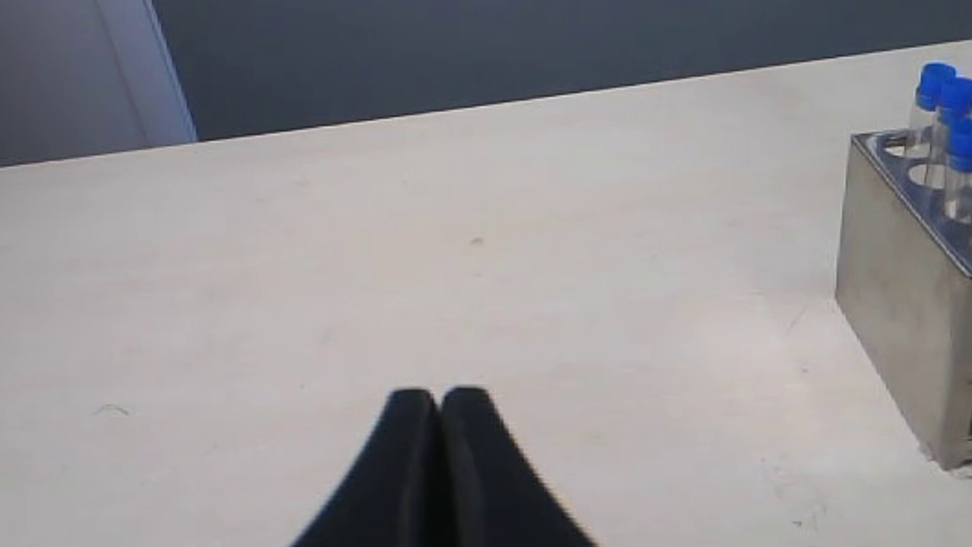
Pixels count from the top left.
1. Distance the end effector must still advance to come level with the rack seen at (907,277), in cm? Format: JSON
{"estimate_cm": 23.0}
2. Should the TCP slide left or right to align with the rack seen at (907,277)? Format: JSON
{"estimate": "right"}
